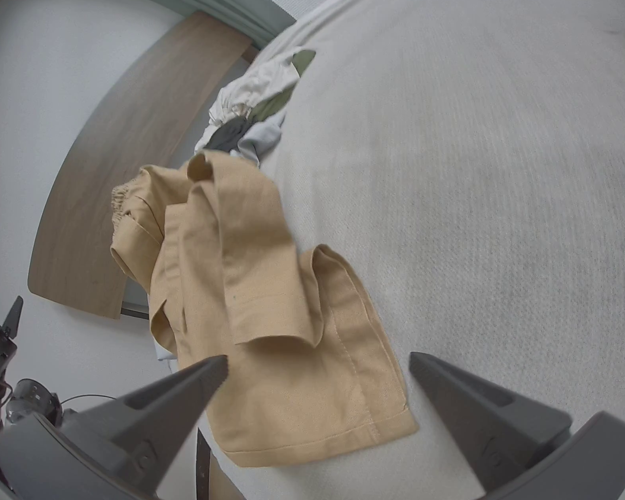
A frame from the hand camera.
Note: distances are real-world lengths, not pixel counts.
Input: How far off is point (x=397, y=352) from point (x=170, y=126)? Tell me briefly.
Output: Approximately 38.7 inches.
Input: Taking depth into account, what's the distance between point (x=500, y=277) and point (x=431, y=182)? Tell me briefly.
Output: Close to 2.3 inches.
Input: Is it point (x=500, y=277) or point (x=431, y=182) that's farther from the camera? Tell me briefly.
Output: Farther: point (x=431, y=182)
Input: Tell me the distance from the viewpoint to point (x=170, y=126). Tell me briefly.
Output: I'd say 25.4 inches.
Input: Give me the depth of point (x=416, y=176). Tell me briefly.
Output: 4.1 inches from the camera.
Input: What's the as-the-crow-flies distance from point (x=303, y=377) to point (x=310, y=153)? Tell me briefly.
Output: 7.0 inches or so.
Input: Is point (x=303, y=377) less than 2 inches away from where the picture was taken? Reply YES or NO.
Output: NO
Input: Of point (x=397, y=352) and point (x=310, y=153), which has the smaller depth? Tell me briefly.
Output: Pretty sure it's point (x=397, y=352).
